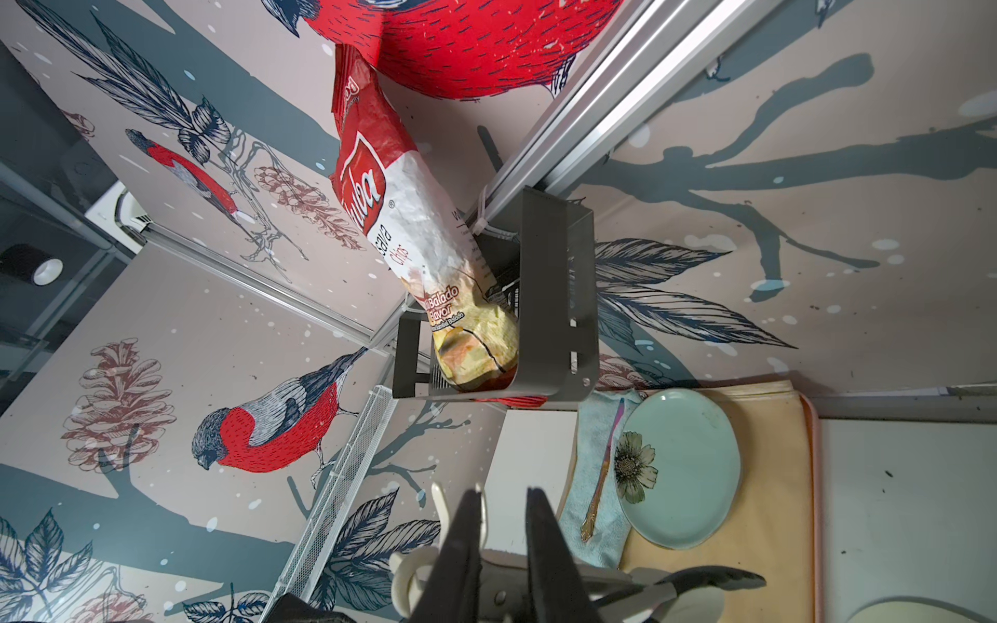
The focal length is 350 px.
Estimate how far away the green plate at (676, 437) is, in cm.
51.4
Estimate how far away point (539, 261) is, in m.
0.220
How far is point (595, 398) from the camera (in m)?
0.668
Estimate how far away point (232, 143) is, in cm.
43.7
